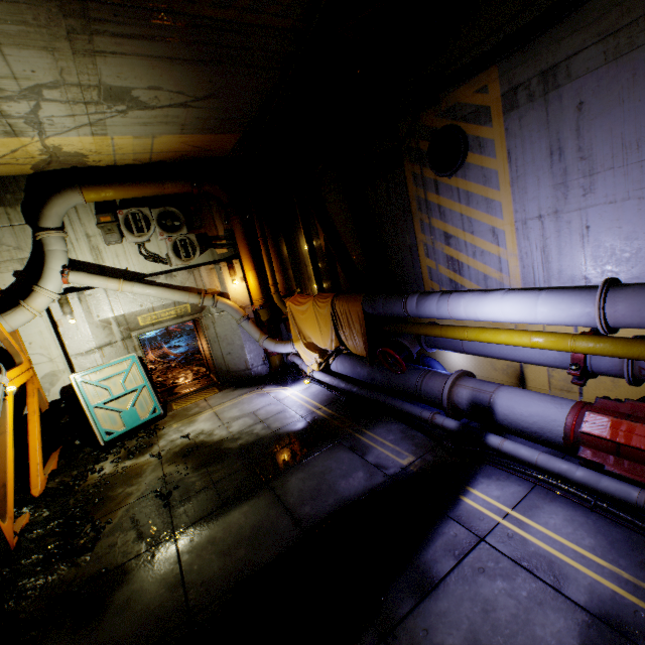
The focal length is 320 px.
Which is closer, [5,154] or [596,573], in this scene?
[596,573]

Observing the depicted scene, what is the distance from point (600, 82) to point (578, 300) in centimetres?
270

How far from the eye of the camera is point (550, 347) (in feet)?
14.0

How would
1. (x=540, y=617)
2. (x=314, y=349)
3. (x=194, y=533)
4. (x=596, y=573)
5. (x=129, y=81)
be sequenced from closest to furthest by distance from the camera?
(x=540, y=617) < (x=596, y=573) < (x=194, y=533) < (x=129, y=81) < (x=314, y=349)

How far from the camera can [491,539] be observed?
143 inches

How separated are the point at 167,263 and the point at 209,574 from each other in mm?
8397

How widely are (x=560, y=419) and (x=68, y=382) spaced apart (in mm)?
11172

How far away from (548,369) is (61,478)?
10034 millimetres

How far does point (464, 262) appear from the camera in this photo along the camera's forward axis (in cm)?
618

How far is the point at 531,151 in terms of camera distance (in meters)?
4.73

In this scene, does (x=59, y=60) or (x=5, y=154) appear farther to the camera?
(x=5, y=154)

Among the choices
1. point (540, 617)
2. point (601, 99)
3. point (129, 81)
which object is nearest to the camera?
point (540, 617)

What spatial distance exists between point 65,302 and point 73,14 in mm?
6617

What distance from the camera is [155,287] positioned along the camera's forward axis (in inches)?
366

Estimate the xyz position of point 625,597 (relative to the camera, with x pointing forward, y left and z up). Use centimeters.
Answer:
(284, -267, -242)

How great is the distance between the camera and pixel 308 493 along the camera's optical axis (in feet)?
16.5

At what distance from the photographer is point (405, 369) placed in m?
6.62

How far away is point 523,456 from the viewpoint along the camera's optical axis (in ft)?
14.4

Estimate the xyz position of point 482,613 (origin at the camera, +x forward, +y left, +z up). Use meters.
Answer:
(2.97, -1.47, -2.68)

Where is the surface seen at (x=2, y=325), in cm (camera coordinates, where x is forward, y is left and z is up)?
(745, 739, -6)

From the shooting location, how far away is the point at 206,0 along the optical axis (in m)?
4.39

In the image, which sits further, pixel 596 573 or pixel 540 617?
pixel 596 573

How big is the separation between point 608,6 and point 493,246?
300 cm
